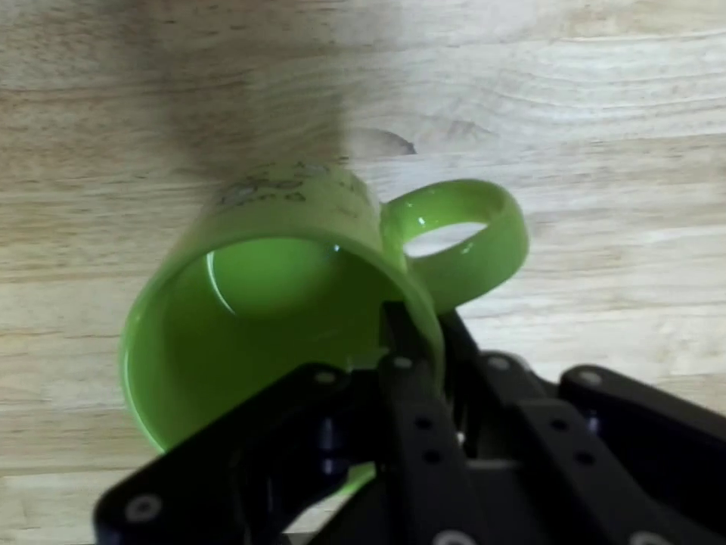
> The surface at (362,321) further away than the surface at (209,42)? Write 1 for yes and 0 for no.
0
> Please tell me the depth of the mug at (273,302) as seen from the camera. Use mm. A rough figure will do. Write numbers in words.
Two hundred twenty-eight millimetres
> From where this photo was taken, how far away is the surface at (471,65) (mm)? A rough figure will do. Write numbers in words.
Two hundred seventy-six millimetres
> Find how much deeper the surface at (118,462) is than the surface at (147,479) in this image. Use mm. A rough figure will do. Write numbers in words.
Two hundred seventy-nine millimetres
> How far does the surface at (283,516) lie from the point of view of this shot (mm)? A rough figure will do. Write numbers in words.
One hundred nine millimetres
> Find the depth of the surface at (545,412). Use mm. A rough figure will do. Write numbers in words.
One hundred four millimetres
